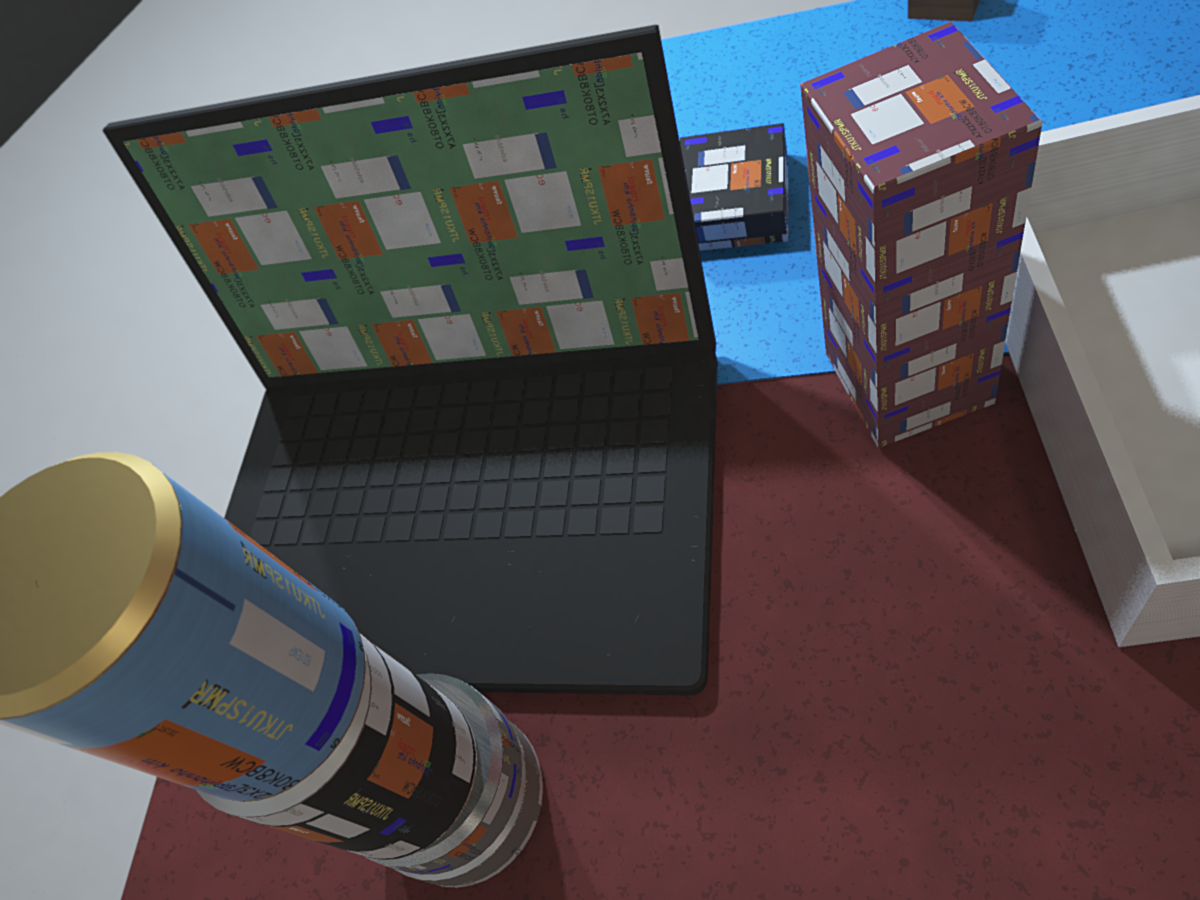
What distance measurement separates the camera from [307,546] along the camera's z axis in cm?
56.8

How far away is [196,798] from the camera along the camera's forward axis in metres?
0.516

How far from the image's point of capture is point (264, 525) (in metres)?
0.583

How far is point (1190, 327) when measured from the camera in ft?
1.643

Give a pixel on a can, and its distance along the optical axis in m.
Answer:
[166,634], 0.232 m

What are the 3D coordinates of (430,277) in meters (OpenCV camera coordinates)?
(-0.101, -0.103, 0.556)

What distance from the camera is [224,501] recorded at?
1.615 metres

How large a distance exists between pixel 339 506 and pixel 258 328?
0.439ft

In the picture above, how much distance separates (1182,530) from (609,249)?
12.71 inches

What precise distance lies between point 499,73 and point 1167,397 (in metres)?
0.380

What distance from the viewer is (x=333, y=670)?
0.299 m

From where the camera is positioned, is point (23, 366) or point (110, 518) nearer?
point (110, 518)

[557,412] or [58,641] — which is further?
[557,412]

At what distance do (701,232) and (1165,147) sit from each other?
263 mm

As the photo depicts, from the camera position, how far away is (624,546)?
0.512 m

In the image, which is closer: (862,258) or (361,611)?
(862,258)

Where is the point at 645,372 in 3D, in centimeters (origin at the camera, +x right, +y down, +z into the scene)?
(2.8, -4.7, 56.9)

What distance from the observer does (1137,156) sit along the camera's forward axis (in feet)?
1.671
